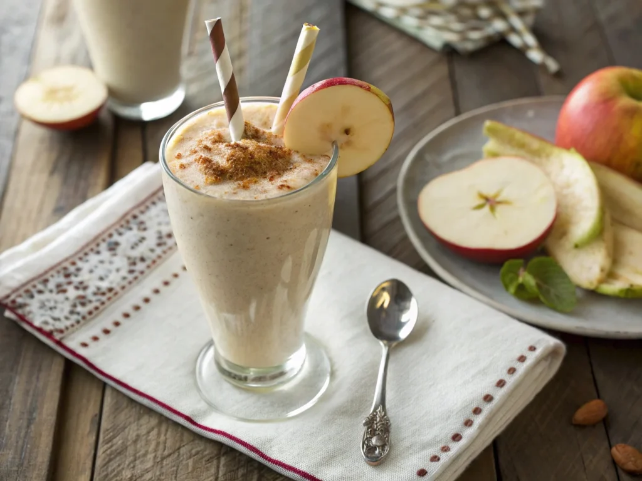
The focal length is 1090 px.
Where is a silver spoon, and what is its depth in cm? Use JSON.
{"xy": [389, 332], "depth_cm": 55.9}
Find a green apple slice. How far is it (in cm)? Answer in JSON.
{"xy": [562, 177], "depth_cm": 63.9}
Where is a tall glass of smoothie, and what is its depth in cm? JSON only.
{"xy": [252, 254], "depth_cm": 48.4}
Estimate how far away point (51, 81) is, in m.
0.717
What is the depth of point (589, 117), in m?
0.660
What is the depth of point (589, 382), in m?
0.556
